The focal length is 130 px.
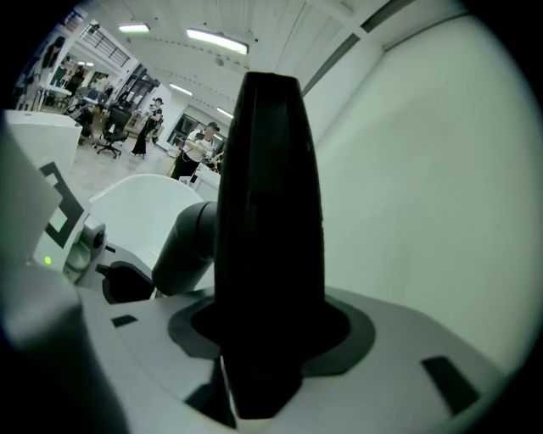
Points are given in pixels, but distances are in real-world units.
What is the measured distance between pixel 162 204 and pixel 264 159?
1111mm

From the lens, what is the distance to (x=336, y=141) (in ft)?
1.11

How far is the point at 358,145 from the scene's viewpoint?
23.2 centimetres

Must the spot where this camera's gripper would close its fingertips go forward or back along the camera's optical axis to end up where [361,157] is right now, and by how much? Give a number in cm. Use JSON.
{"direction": "forward", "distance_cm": 10.1}

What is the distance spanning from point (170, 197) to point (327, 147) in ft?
3.62

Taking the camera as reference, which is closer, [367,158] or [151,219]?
[367,158]

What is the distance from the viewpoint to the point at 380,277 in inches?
3.72

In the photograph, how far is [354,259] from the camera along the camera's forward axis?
13.0 cm

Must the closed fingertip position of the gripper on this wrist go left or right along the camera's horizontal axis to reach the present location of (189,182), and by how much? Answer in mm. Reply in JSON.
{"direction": "left", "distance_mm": 1108}

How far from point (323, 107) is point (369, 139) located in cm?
40.7

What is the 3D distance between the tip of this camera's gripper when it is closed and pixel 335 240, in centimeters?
12.0

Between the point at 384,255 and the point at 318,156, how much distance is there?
383 mm

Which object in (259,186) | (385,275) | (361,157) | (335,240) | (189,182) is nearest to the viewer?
(259,186)

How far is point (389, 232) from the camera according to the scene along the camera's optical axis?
0.357 feet

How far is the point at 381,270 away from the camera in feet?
0.32

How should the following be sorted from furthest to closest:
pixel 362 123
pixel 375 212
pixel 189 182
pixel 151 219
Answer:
1. pixel 189 182
2. pixel 151 219
3. pixel 362 123
4. pixel 375 212

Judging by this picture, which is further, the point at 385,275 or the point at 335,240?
the point at 335,240

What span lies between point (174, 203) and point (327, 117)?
1.15m

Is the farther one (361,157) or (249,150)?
(361,157)

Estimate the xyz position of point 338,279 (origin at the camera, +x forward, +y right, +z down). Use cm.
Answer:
(13.4, 7.9, 7.4)

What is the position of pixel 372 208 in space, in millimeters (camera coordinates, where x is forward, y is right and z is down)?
(142, 132, -11)

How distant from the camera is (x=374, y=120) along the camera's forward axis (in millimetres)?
213

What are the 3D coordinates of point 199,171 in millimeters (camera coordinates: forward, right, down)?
(1351, -842, -540)

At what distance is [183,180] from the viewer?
1469 mm

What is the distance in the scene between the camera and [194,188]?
1388 mm

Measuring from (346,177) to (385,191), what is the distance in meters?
0.10

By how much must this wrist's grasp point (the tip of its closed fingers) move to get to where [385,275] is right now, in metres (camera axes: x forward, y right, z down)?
(-0.016, 0.115, 0.003)
